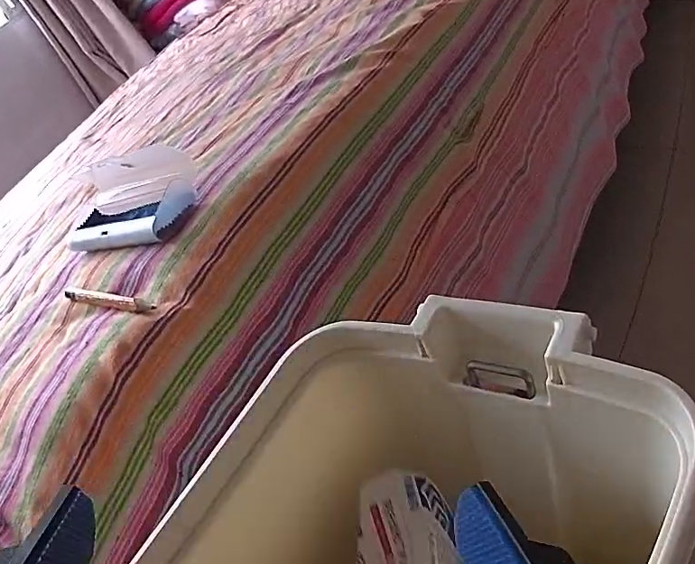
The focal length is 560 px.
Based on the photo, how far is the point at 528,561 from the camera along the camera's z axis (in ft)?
0.27

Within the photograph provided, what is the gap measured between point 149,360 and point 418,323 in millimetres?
184

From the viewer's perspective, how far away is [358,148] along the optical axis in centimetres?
43.3

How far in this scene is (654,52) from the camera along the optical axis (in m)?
1.13

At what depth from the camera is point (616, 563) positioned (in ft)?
0.65

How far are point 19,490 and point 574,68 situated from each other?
2.599ft

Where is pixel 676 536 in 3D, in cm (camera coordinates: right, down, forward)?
(8.6, 5.9, 11.1)

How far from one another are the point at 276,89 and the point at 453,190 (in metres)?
0.21

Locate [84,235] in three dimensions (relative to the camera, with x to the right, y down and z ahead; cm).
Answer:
(-22.8, -4.5, 44.9)

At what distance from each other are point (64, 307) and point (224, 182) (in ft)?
0.56

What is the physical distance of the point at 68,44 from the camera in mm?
2389

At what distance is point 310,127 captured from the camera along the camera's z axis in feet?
1.42

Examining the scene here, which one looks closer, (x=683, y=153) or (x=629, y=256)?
(x=629, y=256)

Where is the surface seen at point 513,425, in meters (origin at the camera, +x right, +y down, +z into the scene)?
(0.065, 0.054, 0.204)

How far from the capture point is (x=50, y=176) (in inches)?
38.91

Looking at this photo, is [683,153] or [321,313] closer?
[321,313]

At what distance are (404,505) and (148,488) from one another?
0.15 meters

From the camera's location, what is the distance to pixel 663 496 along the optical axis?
154 mm

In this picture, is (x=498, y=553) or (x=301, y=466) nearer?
(x=498, y=553)

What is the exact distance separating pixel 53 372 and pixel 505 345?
12.15 inches

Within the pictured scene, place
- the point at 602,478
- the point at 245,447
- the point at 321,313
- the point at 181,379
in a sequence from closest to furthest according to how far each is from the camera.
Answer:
1. the point at 602,478
2. the point at 245,447
3. the point at 181,379
4. the point at 321,313

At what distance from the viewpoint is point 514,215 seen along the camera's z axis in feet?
1.85

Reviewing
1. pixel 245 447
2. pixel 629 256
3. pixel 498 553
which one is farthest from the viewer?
pixel 629 256
